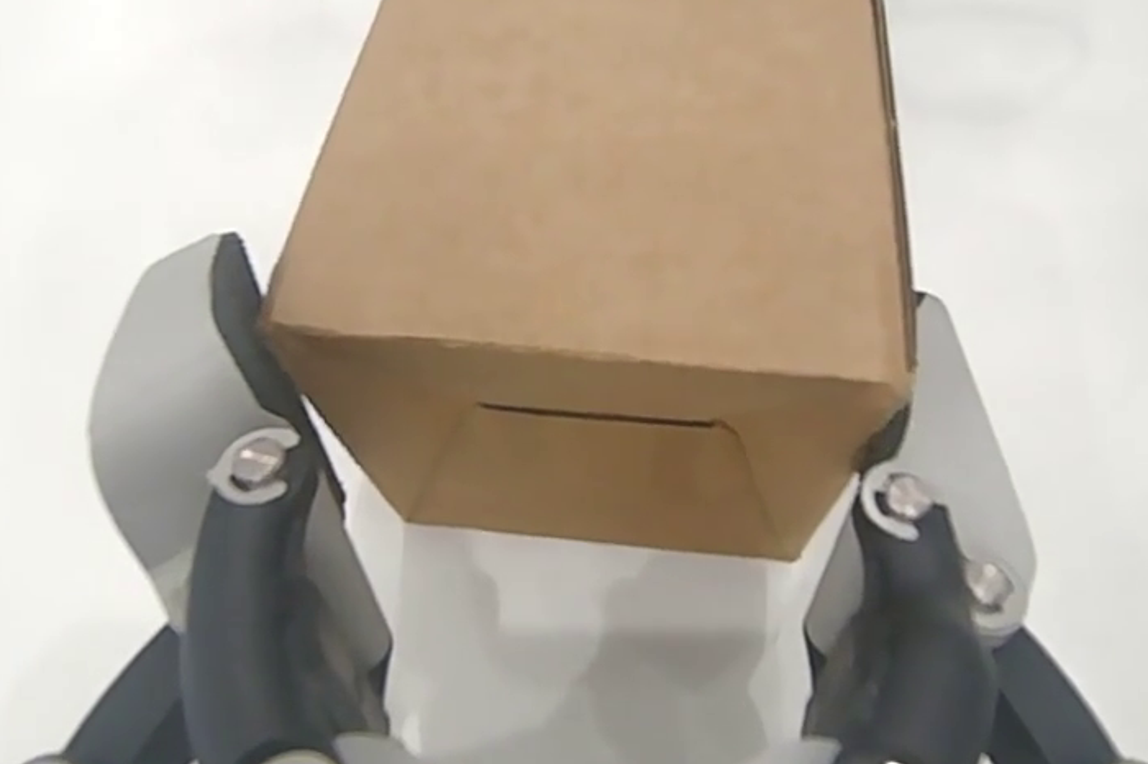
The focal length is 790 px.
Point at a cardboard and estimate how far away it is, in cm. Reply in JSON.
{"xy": [592, 277], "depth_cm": 9.8}
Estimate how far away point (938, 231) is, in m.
0.202
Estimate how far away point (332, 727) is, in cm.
6.8
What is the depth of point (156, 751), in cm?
7.8
